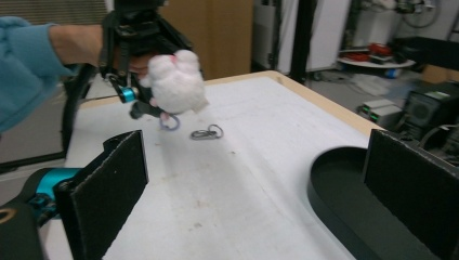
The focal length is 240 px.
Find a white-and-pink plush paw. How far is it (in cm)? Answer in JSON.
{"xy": [174, 80], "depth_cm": 20.1}
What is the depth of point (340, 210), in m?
0.292
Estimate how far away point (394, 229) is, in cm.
26.9
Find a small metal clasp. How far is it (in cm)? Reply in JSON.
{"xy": [201, 134], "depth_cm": 44.0}
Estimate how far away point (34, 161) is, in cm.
132.0
